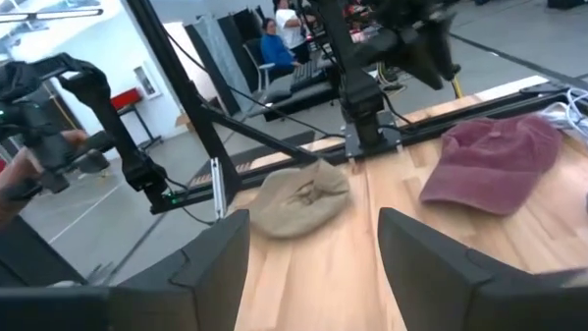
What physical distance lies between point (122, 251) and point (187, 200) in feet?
7.389

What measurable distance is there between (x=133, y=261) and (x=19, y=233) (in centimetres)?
76.4

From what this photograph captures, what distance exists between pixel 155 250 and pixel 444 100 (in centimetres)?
281.5

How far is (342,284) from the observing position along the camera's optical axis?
43.2cm

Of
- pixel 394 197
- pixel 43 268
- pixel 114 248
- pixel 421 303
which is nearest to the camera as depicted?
pixel 421 303

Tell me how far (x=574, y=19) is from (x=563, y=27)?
23.8cm

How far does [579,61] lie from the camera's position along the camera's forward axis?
8.554ft

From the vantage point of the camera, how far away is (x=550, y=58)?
2.873 meters

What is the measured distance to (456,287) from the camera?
0.217ft

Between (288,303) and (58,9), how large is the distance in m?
5.911

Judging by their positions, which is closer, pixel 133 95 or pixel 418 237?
pixel 418 237

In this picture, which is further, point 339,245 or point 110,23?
point 110,23

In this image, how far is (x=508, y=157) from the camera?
46.5 centimetres

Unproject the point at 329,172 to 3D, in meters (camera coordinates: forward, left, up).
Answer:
(0.611, -0.067, -0.013)

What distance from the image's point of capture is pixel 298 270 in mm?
486

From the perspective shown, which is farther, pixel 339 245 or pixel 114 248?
pixel 114 248

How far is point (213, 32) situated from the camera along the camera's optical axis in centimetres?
513.5

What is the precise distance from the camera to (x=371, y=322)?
1.200 ft

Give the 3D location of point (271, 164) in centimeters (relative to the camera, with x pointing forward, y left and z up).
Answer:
(84.6, 6.0, 0.2)

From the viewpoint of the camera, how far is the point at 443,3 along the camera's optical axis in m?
0.379

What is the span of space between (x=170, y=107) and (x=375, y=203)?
5.653 metres

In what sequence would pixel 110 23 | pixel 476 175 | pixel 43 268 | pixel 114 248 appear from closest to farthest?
pixel 476 175
pixel 43 268
pixel 114 248
pixel 110 23

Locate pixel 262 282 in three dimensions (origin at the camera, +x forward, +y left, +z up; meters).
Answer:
(0.494, 0.049, -0.183)
